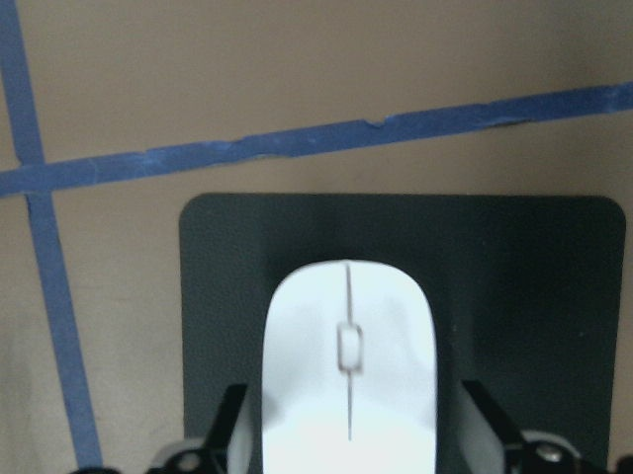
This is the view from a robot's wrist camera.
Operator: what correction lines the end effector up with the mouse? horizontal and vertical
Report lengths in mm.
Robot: The offset is 1 millimeter to the left and 14 millimeters up.
